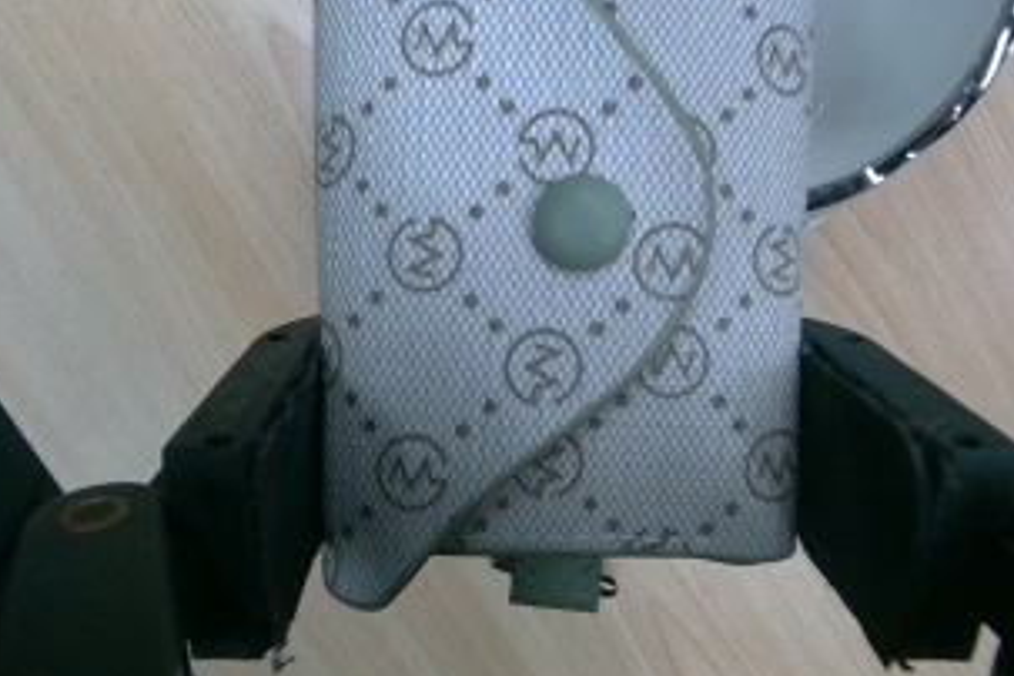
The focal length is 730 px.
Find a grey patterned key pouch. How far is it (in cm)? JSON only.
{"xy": [567, 58], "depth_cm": 7.8}
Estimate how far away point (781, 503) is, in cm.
8.4
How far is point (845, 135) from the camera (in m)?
0.164
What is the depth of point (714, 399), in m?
0.082
